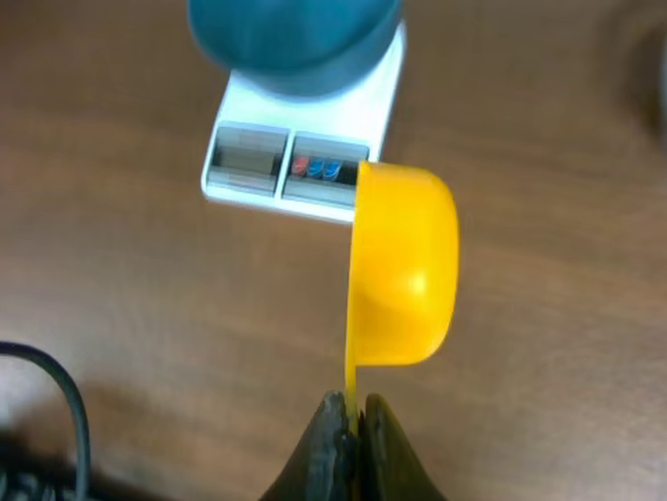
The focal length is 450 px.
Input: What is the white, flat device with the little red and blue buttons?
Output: It looks like a digital kitchen scale.
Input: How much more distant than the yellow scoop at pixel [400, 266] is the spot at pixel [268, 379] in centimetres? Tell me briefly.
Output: Close to 26.0 cm.
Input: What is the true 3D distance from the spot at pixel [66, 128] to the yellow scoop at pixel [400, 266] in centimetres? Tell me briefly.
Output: About 50.0 cm.
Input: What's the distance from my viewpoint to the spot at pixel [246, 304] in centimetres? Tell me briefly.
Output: 38.9 cm or so.
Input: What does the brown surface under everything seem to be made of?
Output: Wood, or something wood-look.
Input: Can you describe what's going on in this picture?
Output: A dark gripper is holding a yellow scoop by its thin handle above a brown, wood-look surface. Beyond it, a blue-green bowl sits on what looks like a white kitchen scale with a small display and colored buttons. A dark cable curves in at the lower left.
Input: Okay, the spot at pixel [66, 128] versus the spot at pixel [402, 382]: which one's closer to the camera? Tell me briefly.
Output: Pretty sure it's the spot at pixel [402, 382].
